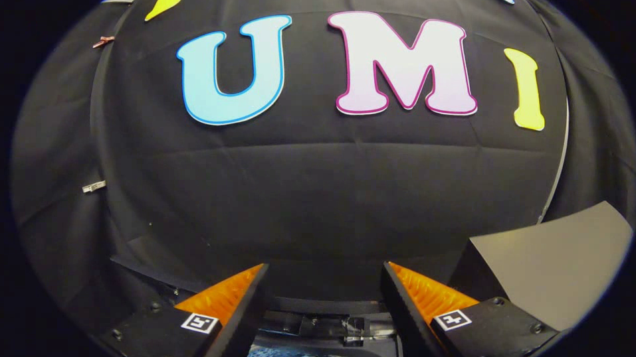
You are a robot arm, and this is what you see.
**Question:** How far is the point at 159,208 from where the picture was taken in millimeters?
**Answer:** 606

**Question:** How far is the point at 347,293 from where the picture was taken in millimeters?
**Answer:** 661

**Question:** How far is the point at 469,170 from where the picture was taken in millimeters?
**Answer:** 478

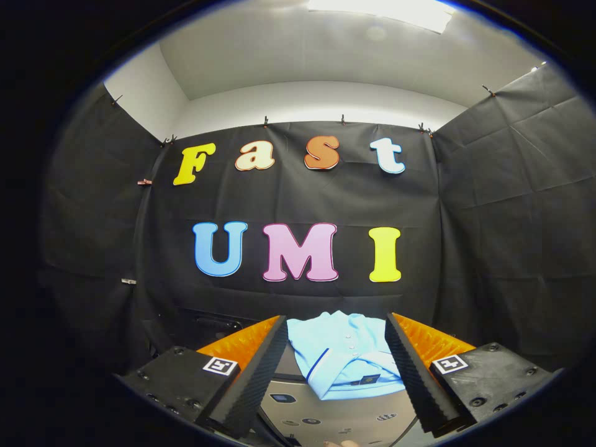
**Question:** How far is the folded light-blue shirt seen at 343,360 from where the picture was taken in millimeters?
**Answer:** 287

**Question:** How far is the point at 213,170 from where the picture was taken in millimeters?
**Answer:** 1165

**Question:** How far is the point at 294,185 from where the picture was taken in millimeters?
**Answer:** 1074

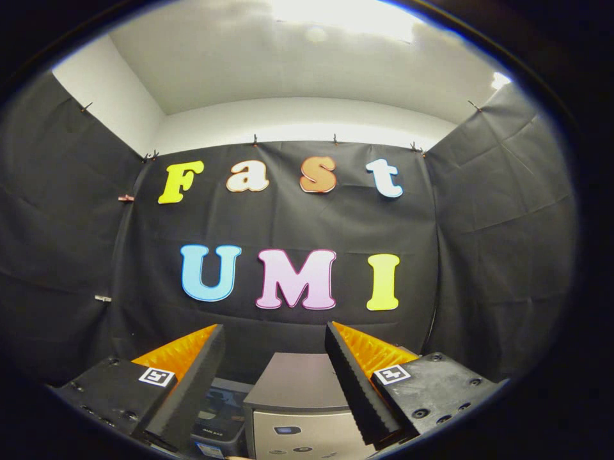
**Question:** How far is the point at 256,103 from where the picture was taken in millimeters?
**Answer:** 2238

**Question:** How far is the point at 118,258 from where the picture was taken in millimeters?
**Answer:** 855

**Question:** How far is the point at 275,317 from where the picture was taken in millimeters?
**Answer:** 854

